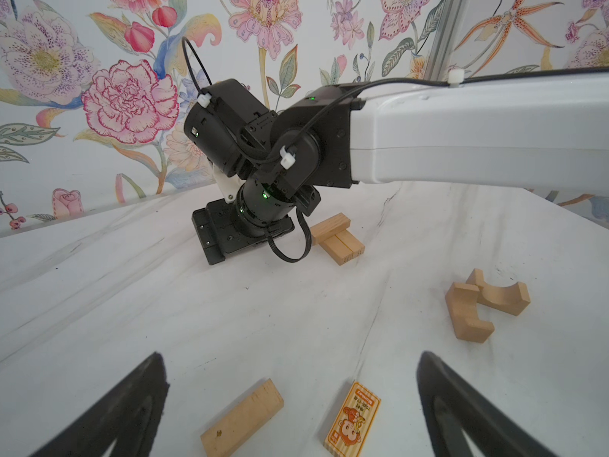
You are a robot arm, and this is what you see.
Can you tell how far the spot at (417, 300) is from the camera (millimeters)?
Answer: Approx. 358 millimeters.
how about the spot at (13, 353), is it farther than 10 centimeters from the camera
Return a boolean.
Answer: True
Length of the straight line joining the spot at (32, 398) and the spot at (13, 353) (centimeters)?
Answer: Approx. 6.9 centimeters.
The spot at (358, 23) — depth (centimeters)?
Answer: Approx. 58.5 centimeters.
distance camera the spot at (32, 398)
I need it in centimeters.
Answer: Approx. 25.1 centimeters.
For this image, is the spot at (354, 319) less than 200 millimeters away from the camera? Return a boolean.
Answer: False
